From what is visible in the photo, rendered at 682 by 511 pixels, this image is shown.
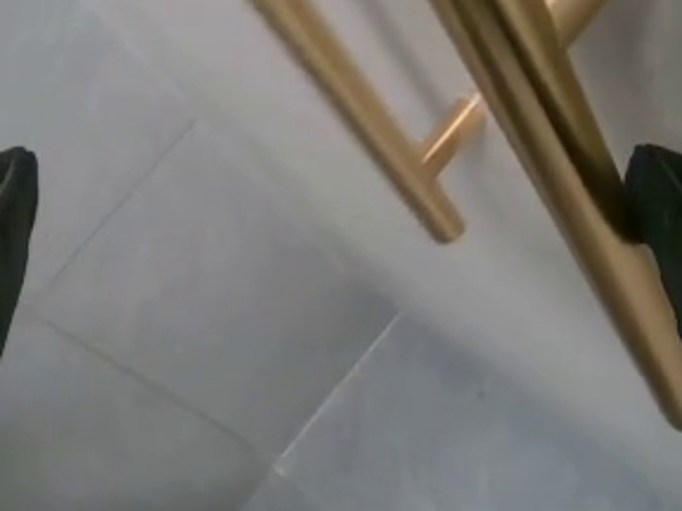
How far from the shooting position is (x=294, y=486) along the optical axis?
879mm

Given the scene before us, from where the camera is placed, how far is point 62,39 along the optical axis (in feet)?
1.69

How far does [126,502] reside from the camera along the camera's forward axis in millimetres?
779

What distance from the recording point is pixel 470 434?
2.636ft

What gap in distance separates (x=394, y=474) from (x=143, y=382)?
282mm

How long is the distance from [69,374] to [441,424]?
379 millimetres

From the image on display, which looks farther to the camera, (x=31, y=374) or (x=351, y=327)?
(x=351, y=327)

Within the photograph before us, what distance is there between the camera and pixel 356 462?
0.85m

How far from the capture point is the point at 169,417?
756mm

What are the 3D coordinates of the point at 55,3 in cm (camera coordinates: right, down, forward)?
(-19.5, -17.2, 50.2)

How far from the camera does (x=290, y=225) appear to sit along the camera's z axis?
72.9cm

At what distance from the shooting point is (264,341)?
2.565 ft

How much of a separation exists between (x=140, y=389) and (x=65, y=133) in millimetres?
270

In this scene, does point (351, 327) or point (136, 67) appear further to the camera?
point (351, 327)

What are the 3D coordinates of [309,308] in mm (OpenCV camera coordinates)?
(-34, 53, 798)

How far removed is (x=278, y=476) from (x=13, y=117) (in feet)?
1.74

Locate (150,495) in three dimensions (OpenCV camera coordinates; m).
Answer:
(-0.195, 0.244, 0.794)

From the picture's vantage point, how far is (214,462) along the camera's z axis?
2.710ft

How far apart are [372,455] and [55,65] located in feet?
1.73

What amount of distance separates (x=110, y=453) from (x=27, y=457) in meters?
0.08
